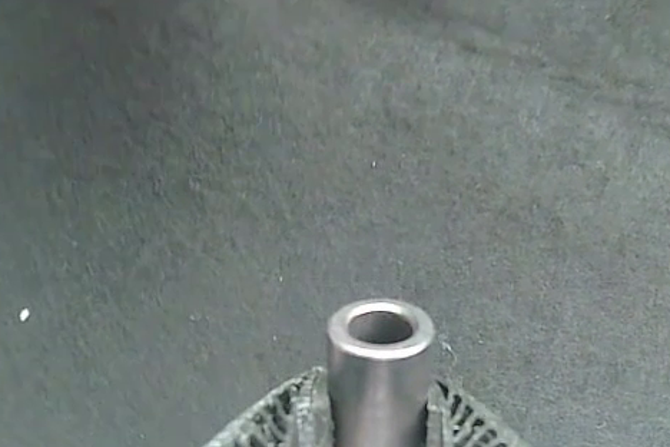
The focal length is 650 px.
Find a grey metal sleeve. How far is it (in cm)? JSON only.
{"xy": [380, 366], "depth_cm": 11.5}
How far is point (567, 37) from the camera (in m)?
0.238
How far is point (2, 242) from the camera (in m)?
0.227
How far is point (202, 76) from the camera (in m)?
0.231
